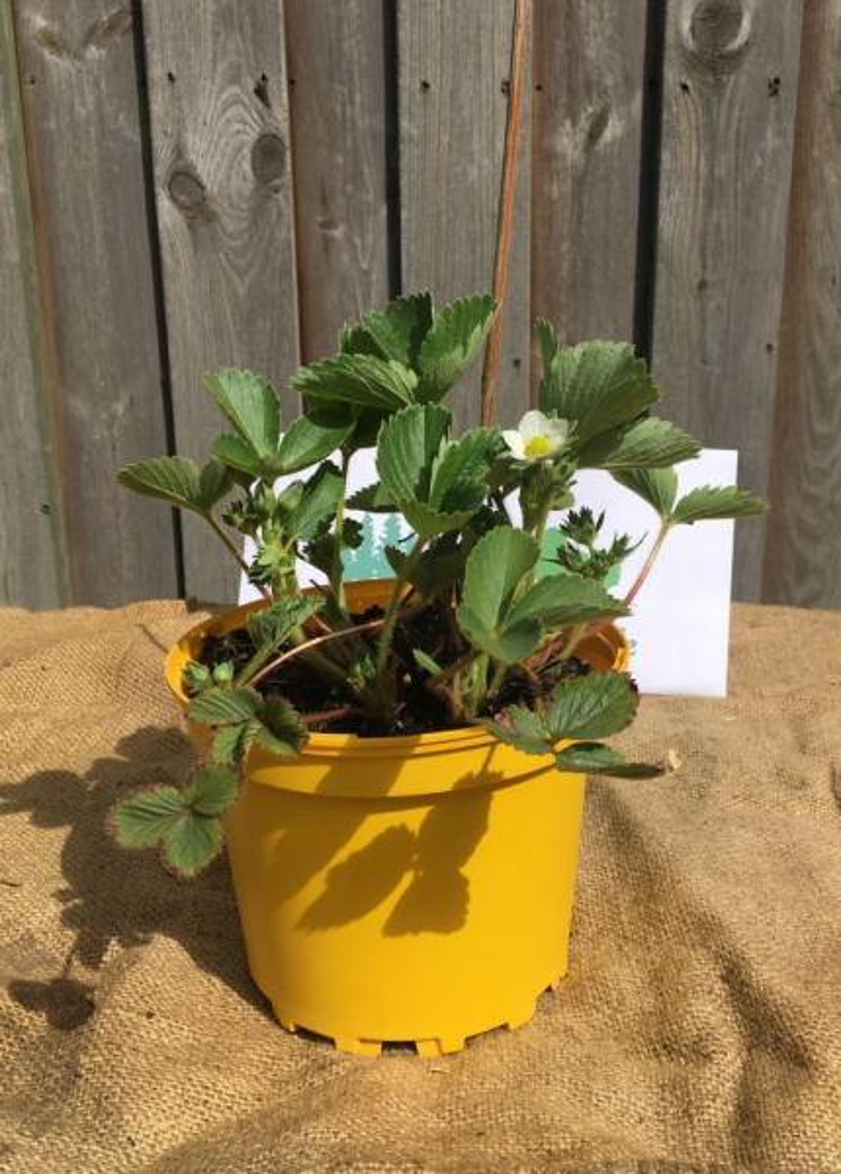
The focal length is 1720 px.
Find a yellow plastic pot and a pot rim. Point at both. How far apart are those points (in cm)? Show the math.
Yellow plastic pot: at (401, 873), depth ≈ 71.9 cm
Pot rim: at (353, 740), depth ≈ 68.6 cm
Gap across the image ≈ 6.2 cm
Depth gap = 71.9 - 68.6 = 3.3 cm
Total distance = √(gap across the image² + depth gap²) = √(6.2² + 3.3²) = 7.0 cm
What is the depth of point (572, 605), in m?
0.639
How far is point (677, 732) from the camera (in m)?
1.052
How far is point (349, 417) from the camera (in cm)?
72.5
